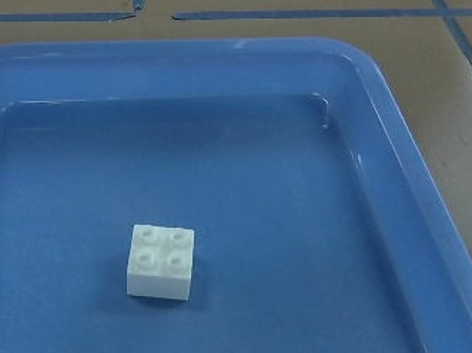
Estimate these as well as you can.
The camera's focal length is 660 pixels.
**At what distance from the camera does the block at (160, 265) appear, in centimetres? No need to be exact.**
33 centimetres

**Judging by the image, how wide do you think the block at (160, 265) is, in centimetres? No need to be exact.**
3 centimetres

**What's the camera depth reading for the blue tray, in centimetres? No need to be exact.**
34 centimetres

